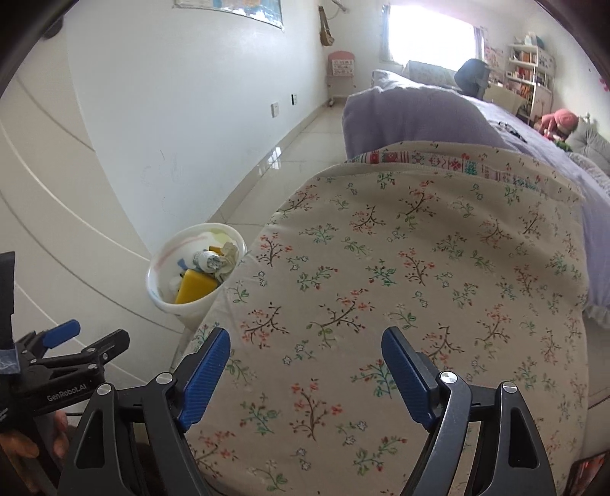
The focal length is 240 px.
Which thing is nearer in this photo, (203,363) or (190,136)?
(203,363)

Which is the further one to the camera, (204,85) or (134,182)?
(204,85)

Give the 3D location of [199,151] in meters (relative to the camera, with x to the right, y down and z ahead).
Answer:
(-0.376, -0.408, 0.689)

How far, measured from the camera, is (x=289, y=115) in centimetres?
138.3

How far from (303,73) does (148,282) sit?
6.611 ft

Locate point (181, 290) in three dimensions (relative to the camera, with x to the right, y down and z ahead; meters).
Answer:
(-0.212, 0.037, 0.358)

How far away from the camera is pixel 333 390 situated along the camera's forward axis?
0.205m

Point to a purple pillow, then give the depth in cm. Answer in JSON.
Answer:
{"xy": [412, 115], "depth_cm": 26.7}

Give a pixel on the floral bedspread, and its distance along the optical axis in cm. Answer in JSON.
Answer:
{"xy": [400, 267], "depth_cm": 29.4}

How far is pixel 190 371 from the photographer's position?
0.250 ft

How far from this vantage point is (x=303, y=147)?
142.3cm

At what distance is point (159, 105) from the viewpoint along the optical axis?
1.482 ft

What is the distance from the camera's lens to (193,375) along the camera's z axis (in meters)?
0.074

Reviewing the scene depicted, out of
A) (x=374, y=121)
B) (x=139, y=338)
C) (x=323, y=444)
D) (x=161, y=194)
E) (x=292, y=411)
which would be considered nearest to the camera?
(x=323, y=444)

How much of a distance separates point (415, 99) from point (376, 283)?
0.932ft

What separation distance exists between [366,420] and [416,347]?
9.5 cm

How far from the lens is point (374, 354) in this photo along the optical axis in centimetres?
22.6

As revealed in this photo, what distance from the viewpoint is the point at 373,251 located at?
316 mm
